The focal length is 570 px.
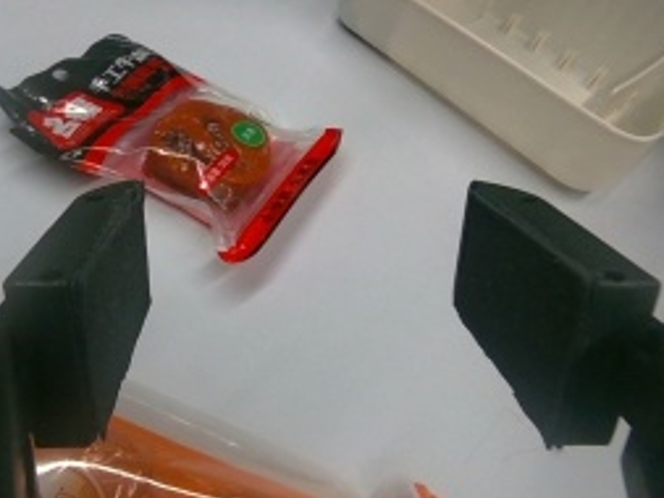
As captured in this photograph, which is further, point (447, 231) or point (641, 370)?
point (447, 231)

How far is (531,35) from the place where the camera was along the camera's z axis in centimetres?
44.5

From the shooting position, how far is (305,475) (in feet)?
0.68

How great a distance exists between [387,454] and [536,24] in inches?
13.91

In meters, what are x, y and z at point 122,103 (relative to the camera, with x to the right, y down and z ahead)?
(-0.107, -0.074, 0.279)

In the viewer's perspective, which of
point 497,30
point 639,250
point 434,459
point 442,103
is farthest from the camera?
point 497,30

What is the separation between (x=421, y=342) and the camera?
260 millimetres

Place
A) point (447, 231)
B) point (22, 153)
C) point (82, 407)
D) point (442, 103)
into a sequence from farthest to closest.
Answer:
point (442, 103)
point (447, 231)
point (22, 153)
point (82, 407)

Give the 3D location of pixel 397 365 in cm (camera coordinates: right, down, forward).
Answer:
(2.7, 5.0, 24.8)

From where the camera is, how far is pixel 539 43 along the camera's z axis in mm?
441

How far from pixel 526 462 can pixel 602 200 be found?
192 mm

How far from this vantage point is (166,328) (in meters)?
0.23

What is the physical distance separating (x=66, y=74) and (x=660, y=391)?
297 mm

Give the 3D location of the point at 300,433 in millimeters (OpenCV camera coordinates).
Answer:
(-12, 70, 216)

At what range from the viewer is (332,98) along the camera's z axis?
35.2 centimetres

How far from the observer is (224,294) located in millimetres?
243

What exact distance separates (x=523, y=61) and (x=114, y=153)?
322 mm

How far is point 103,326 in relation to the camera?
0.252 feet

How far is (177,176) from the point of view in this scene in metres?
0.25

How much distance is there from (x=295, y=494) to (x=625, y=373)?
0.462 feet

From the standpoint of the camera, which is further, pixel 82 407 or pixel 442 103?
pixel 442 103

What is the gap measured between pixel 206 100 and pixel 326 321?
134 millimetres

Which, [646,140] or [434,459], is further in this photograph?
[646,140]
